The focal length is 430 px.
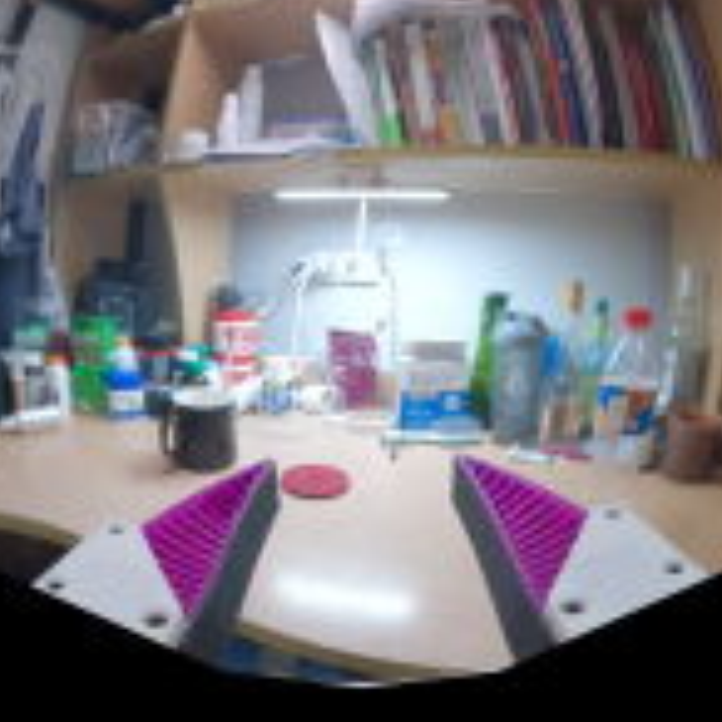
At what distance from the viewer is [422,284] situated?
1004 millimetres

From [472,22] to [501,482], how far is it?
760 millimetres

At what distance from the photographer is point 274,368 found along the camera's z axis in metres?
0.81

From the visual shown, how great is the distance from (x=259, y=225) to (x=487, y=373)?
701 millimetres

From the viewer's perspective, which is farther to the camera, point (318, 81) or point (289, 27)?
point (318, 81)

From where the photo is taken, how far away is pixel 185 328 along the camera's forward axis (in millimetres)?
872

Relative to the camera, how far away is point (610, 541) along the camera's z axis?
0.08 meters

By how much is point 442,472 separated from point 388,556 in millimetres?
235

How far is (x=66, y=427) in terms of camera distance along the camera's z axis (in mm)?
609

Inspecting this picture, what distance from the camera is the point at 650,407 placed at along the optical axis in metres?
0.37

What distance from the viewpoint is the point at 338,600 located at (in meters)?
0.33

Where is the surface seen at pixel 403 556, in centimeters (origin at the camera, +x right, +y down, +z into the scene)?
(4.1, 19.8, 40.1)

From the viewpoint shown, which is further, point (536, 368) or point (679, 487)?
point (536, 368)

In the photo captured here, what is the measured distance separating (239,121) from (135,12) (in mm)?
623

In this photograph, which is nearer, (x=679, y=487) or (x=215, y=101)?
(x=679, y=487)

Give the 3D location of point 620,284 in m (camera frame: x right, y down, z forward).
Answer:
(0.609, -0.158, 0.870)

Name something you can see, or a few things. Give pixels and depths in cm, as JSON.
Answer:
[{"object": "red disc", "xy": [314, 482], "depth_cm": 55.5}, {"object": "desk", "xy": [353, 586], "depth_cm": 35.1}, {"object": "dark cup", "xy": [200, 427], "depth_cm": 54.8}, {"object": "bookshelf", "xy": [477, 81], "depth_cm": 58.4}]

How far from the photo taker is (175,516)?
4.17 inches
